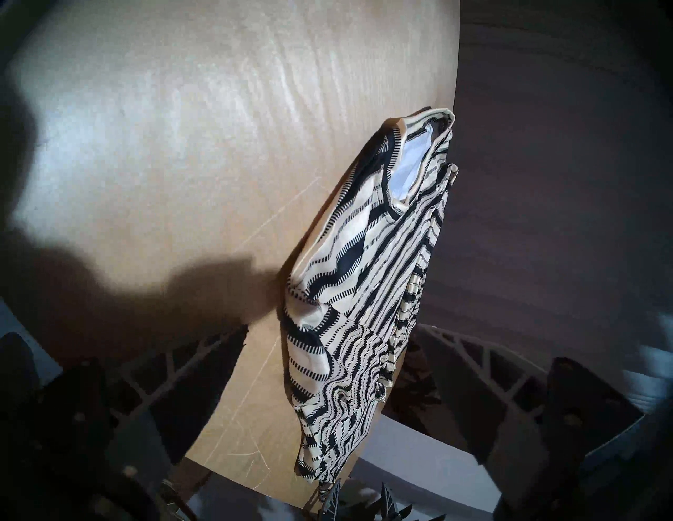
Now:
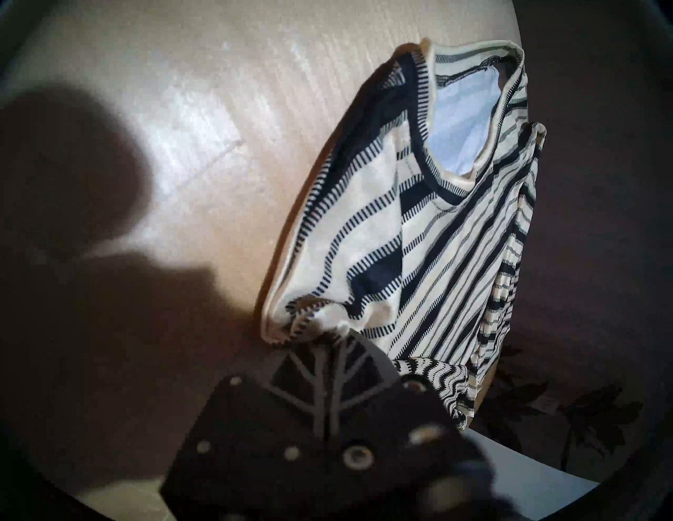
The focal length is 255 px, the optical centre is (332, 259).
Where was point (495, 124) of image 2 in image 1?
[423, 166]
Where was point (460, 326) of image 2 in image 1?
[386, 308]
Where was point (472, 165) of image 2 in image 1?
[406, 194]
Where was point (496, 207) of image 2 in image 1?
[416, 224]
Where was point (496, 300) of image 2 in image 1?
[409, 293]
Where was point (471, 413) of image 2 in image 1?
[390, 384]
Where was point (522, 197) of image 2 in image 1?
[433, 218]
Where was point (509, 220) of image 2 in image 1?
[423, 234]
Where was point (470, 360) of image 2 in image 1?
[389, 340]
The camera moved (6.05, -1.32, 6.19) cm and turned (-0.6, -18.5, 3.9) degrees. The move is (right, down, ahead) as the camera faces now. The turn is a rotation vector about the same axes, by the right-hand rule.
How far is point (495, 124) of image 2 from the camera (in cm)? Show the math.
In image 1: (423, 166)
Lens distortion: too large to triangulate
Estimated depth ≈ 20.8 cm
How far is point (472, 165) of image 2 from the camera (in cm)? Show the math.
In image 1: (406, 194)
Lens distortion: too large to triangulate
Estimated depth ≈ 19.1 cm
